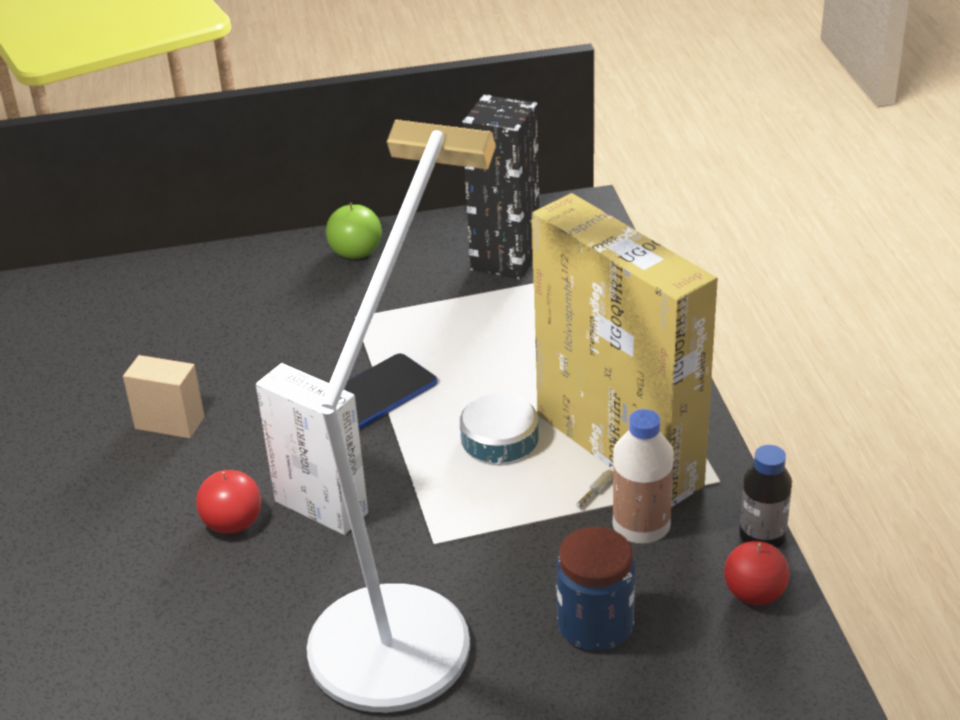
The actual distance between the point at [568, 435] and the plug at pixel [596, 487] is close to 0.10 meters.
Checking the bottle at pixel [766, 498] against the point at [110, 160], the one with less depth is the bottle at pixel [766, 498].
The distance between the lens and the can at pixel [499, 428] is 1.67 meters.
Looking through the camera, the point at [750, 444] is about 2.78 meters away.
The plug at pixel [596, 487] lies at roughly 1.63 meters from the camera.
